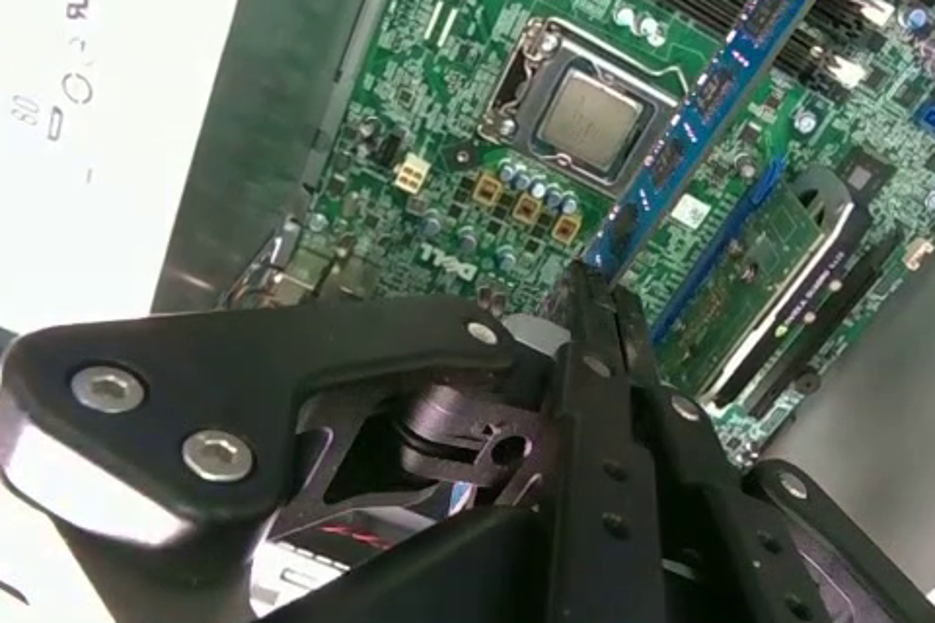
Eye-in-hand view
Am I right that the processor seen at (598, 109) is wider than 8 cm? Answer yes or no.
no
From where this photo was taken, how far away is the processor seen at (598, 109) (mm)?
300
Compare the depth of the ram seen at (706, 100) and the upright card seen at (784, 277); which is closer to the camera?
ram
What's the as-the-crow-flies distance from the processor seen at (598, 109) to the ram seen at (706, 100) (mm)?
131
